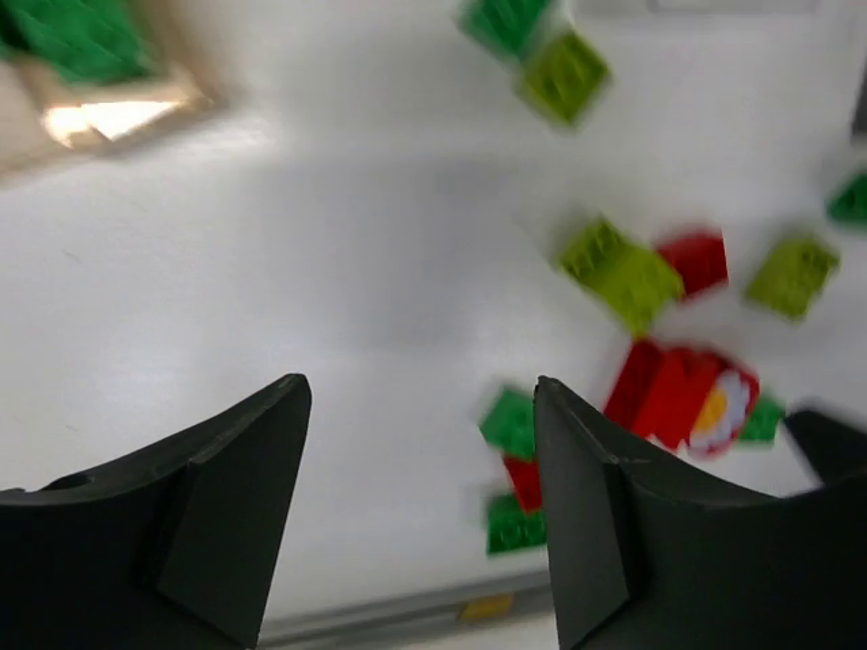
Suppose a light puff of air blows the red square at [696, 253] slightly toward the camera's right. Do the red square and the long dark green lego at [88, 39] end up further apart or closer together?
further apart
To keep clear of the long dark green lego at [88, 39], which way should the gripper head, left or right, from the camera's view?
right
Listing them right to left as the camera sees them, which should I name first, the red square or the green sloped brick at [564, 77]?
the red square
To drag a selection box from the center of the green sloped brick at [564, 77] to the center of the red square in top-origin pixel coordinates, would the y displacement be positive or negative?
positive
In standard image coordinates, where y grows downward, which of the red square or the long dark green lego at [88, 39] has the smaller y value?
the long dark green lego
If a function returns true when its first argument is nearer the camera, does `check(the long dark green lego at [88, 39], the red square)` return true?
yes
